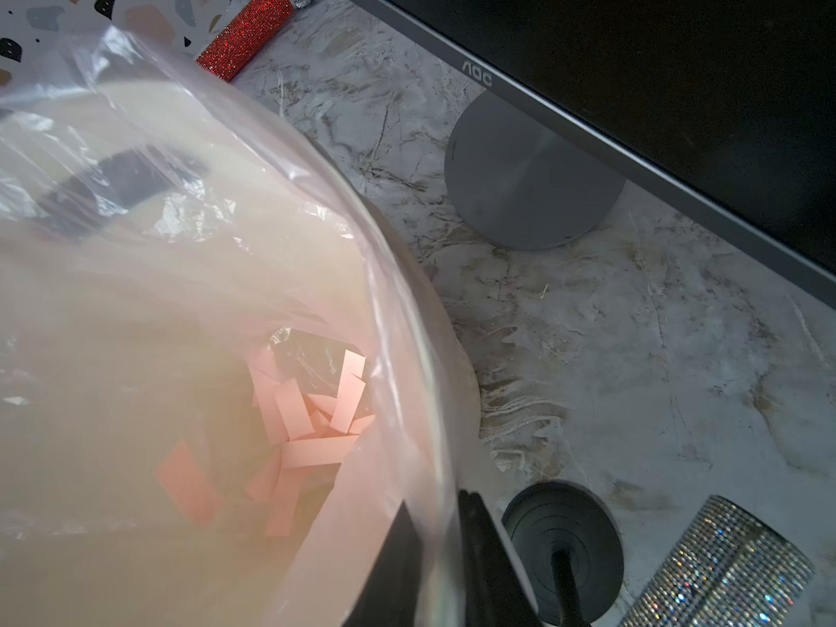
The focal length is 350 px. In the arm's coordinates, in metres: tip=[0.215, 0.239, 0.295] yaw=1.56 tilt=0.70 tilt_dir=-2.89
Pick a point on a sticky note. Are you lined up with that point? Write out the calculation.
Sticky note: pixel (319, 451)
Where the gripper would land if it went straight down: (502, 424)
Error right in the picture ≈ -0.153 m
Error up in the picture ≈ -0.019 m
Picture right, in the arm's axes = (cos(yaw), sin(yaw)) = (cos(1.56), sin(1.56)) = (0.011, 1.000)
Picture up, in the arm's axes = (-sin(yaw), cos(yaw)) = (-1.000, 0.011)
Move = error right × picture right + error up × picture up = -0.153 × (0.011, 1.000) + (-0.019) × (-1.000, 0.011) = (0.017, -0.153) m
Target = tip + move = (0.215, 0.239) + (0.017, -0.153) = (0.232, 0.086) m
Length of the move = √(0.017² + (-0.153)²) = 0.154 m
Lined up (within 0.02 m)? 0.154 ≥ 0.02, so no
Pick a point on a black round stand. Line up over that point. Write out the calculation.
Black round stand: pixel (559, 527)
Where the gripper would land if it went straight down: (502, 424)
Error right in the picture ≈ 0.051 m
Error up in the picture ≈ -0.087 m
Picture right, in the arm's axes = (cos(yaw), sin(yaw)) = (cos(1.56), sin(1.56)) = (0.011, 1.000)
Picture up, in the arm's axes = (-sin(yaw), cos(yaw)) = (-1.000, 0.011)
Move = error right × picture right + error up × picture up = 0.051 × (0.011, 1.000) + (-0.087) × (-1.000, 0.011) = (0.088, 0.050) m
Target = tip + move = (0.215, 0.239) + (0.088, 0.050) = (0.303, 0.289) m
Length of the move = √(0.088² + 0.050²) = 0.101 m
Lined up before moving (within 0.02 m)? 0.101 ≥ 0.02, so no
